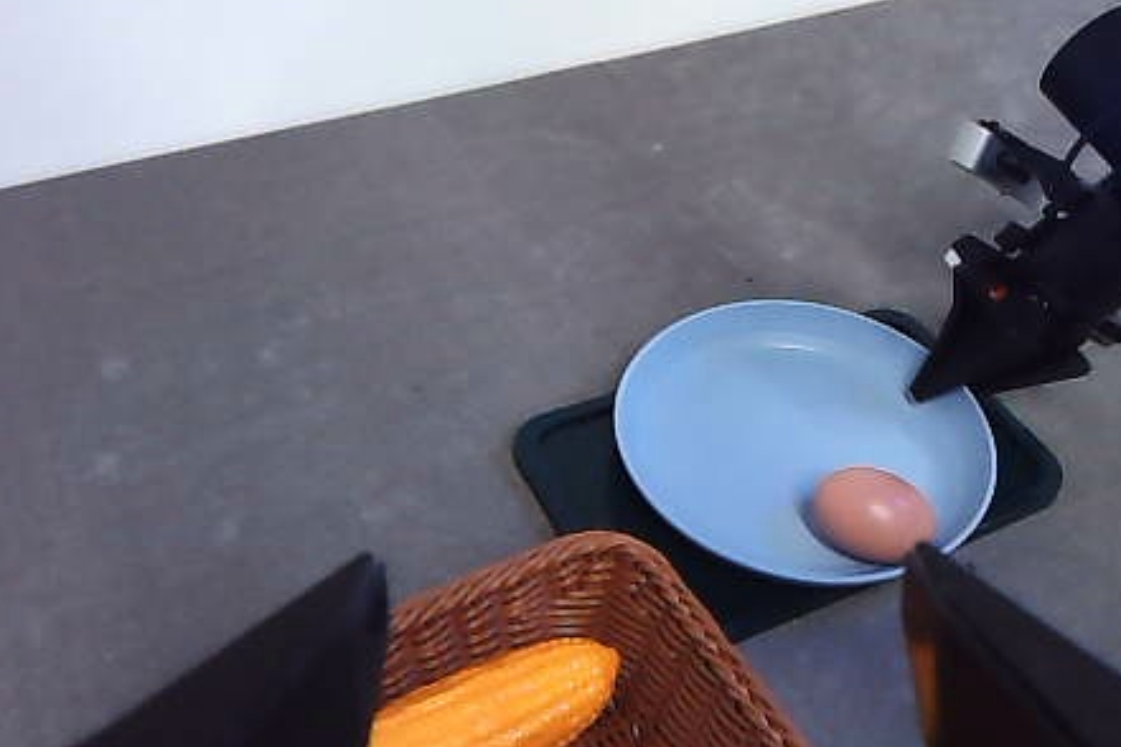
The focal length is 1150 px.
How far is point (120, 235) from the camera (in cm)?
73.9
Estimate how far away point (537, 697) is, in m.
0.456
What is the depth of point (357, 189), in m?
0.799
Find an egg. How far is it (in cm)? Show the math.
Position in the image: (870, 517)
Edge pixels: (814, 495), (934, 535)
Span in the image = sqrt((934 - 814)^2 + (535 - 495)^2) = 126 px
Real span: about 6.1 cm
Depth = focal length * real span / span in the image = 1150 * 6.1 / 126 = 55.7 cm
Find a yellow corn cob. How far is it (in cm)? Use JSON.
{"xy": [468, 733], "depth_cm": 43.8}
